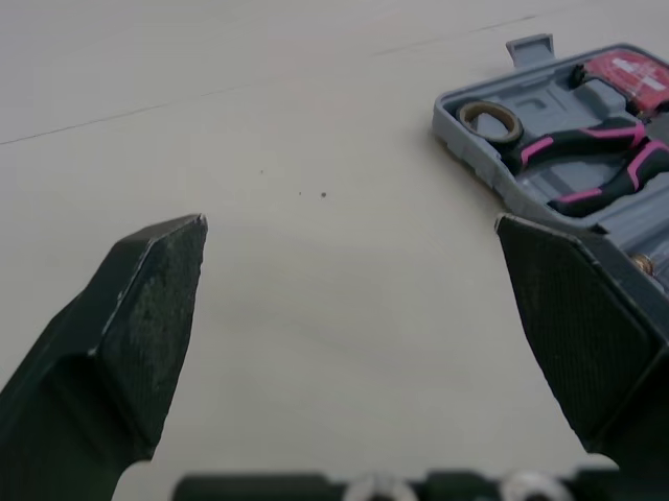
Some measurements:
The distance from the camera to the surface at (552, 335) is seventy-six millimetres.
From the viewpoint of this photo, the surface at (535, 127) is two hundred seventy-three millimetres away.
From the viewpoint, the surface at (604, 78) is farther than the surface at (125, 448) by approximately two hundred thirty-four millimetres.
